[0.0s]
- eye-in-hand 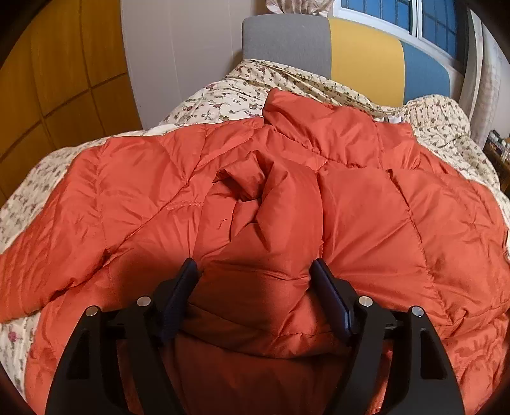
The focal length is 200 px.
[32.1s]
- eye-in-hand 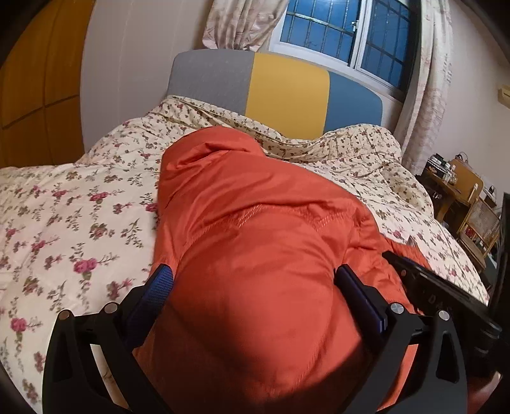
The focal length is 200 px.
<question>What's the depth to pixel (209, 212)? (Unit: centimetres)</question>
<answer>12.0 cm</answer>
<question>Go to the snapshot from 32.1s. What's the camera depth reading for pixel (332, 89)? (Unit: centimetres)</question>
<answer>78.0 cm</answer>
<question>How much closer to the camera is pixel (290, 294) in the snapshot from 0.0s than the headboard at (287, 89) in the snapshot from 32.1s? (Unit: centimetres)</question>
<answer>67.3 cm</answer>
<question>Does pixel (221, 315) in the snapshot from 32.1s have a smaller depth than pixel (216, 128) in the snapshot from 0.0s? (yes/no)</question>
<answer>Yes</answer>
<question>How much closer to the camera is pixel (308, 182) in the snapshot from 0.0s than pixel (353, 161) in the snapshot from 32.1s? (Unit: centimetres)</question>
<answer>75.1 cm</answer>
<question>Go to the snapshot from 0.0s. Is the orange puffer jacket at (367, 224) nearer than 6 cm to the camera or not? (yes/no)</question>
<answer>No</answer>
